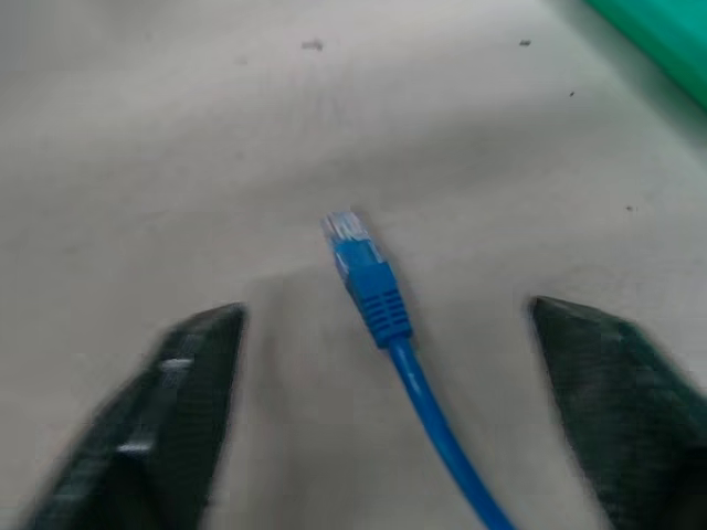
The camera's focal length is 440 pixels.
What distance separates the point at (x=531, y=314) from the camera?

9.8 cm.

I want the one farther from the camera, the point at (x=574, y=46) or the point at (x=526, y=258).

The point at (x=574, y=46).

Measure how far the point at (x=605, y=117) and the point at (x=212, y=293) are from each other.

13.9 cm.

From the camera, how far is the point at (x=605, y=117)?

14.5 cm.

